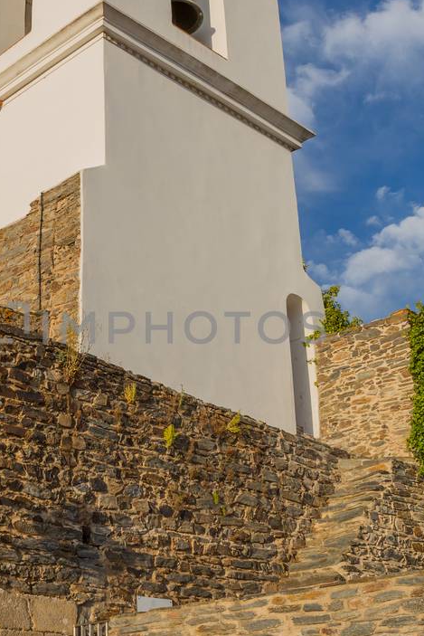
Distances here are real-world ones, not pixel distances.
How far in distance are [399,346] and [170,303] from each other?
2939 mm

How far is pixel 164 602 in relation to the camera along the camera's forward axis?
806cm

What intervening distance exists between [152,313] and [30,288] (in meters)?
1.45

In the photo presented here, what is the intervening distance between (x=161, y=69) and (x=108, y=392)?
21.0ft

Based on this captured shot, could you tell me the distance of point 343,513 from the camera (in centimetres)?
1046

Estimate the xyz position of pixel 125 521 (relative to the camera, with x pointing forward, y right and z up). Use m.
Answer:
(8.09, -0.70, -1.62)

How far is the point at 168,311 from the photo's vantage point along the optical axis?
12116 mm

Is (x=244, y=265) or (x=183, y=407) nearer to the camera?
(x=183, y=407)

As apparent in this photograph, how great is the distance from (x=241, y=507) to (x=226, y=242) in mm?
4868

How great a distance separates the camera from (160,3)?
549 inches

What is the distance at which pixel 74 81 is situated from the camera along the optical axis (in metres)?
12.8

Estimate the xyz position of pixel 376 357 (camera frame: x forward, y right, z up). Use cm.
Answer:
(1315, 207, -50)

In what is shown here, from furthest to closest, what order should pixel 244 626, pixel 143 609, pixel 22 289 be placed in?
pixel 22 289
pixel 143 609
pixel 244 626

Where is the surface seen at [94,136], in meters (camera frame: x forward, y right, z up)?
(12.19, -1.42, 2.19)

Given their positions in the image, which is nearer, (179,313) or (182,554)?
(182,554)

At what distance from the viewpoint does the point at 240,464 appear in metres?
9.60

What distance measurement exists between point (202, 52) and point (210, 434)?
6.85 m

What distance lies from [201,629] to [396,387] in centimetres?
662

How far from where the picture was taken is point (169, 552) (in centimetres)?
842

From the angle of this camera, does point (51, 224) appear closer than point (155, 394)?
No

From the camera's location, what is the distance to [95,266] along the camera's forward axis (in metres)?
11.3

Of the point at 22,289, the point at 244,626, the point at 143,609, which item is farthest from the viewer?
the point at 22,289

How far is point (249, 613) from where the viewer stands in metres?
6.36
